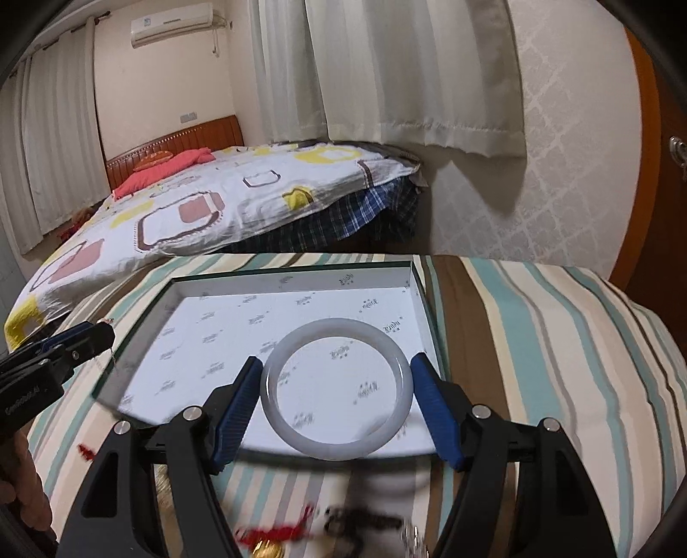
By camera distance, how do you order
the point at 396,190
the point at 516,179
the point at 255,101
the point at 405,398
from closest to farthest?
the point at 405,398 → the point at 516,179 → the point at 396,190 → the point at 255,101

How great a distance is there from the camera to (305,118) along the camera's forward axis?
103.8 cm

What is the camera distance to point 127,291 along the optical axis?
15.40 inches

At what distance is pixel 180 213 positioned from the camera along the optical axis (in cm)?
60.7

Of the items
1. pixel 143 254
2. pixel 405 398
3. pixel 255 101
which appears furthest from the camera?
pixel 255 101

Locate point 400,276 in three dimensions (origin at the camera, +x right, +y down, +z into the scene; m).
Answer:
(0.076, -0.021, 0.296)

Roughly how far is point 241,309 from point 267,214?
0.41m

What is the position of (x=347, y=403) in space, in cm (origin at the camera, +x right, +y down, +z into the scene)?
(1.0, 8.7, 19.7)

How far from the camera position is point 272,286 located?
0.32 m

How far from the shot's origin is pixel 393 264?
11.53 inches

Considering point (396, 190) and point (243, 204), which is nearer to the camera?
point (243, 204)

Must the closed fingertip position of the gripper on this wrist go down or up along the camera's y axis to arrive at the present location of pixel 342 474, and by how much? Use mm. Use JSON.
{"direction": "down", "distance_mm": 88}

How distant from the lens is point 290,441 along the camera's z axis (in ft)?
0.32

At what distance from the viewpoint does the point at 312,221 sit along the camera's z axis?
73.8 cm

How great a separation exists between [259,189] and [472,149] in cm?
59.8

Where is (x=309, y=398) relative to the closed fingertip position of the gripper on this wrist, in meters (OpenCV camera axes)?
(-0.022, 0.050, 0.075)

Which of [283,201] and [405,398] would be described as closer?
[405,398]

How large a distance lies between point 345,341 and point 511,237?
0.69 m

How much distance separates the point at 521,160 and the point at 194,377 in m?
0.83

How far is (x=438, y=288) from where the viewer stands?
0.30m

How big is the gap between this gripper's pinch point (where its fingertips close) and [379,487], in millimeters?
99

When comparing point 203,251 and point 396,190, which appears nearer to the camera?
point 203,251

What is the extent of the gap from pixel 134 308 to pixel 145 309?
10.3 cm

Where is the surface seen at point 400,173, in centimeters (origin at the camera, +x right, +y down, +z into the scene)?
(21.5, -39.5, 77.3)

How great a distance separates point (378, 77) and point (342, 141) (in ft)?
1.41

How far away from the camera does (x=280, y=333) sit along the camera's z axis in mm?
268

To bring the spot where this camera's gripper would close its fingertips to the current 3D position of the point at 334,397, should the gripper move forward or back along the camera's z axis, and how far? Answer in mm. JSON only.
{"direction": "forward", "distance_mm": 74}
